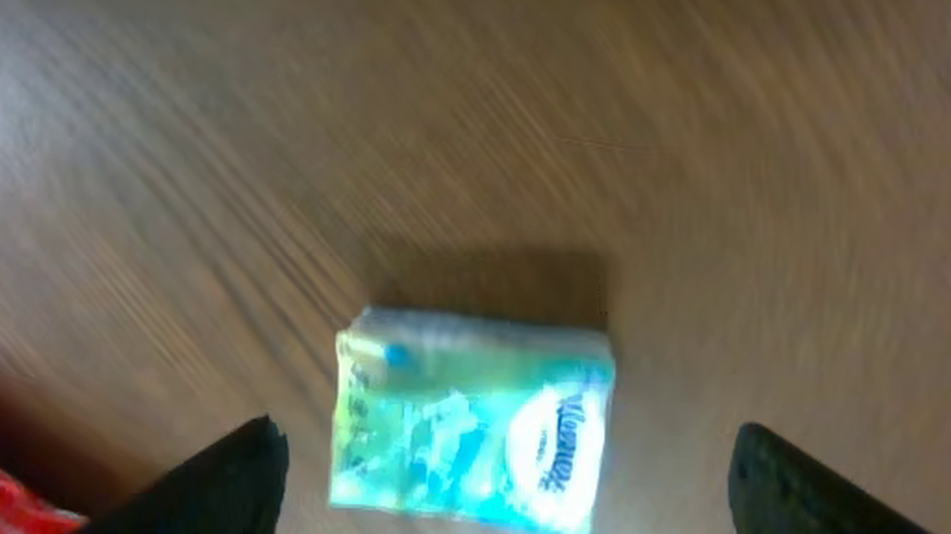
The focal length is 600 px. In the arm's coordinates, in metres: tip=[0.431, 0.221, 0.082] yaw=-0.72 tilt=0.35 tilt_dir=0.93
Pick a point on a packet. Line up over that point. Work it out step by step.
Packet: pixel (469, 416)
Going straight down, the gripper lands at: (512, 340)
Gap right in the picture ≈ -0.011 m
Gap up in the picture ≈ -0.019 m
Picture right, in the arm's axes = (cos(yaw), sin(yaw)) = (cos(-0.72), sin(-0.72)) = (0.752, -0.659)
Picture up, in the arm's axes = (-sin(yaw), cos(yaw)) = (0.659, 0.752)
Move = gap right × picture right + gap up × picture up = -0.011 × (0.752, -0.659) + (-0.019) × (0.659, 0.752) = (-0.021, -0.007) m
Target = tip + move = (0.431, 0.221) + (-0.021, -0.007) = (0.410, 0.214) m
Length of the move = √((-0.021)² + (-0.007)²) = 0.022 m
Lined up already (within 0.02 m)? 0.022 ≥ 0.02, so no
